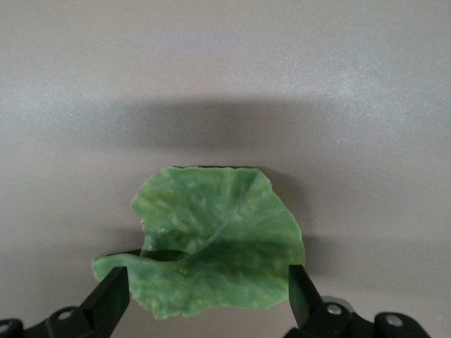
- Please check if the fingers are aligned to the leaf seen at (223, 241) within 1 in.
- yes
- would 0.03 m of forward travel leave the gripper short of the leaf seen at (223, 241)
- no
